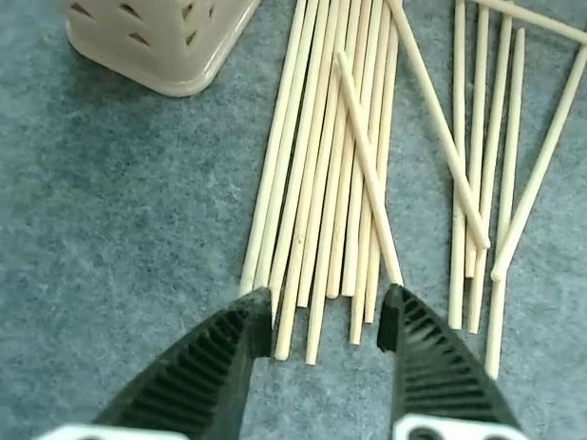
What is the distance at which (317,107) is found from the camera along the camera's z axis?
21.2 cm

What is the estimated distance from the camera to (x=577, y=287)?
205mm

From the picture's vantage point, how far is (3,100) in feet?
0.661

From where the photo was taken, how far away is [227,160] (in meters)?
0.204

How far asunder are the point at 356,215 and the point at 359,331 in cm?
5.2

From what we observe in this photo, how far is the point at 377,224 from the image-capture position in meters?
0.197

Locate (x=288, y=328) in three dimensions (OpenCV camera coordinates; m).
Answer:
(-0.002, 0.046, 0.182)

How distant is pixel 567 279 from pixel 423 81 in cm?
12.1

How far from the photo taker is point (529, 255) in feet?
0.679

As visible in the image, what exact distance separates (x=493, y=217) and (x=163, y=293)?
0.524 ft

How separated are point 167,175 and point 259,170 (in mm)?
42

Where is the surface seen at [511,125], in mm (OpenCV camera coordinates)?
(114, -49, 223)

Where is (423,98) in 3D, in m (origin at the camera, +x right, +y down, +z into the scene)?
(0.068, -0.064, 0.224)

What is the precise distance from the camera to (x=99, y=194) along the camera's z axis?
19.3 centimetres

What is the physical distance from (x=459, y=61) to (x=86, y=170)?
19.4 cm

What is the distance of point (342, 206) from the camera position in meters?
0.200

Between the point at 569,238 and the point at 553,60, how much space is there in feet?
0.346

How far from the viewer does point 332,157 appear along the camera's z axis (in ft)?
0.677
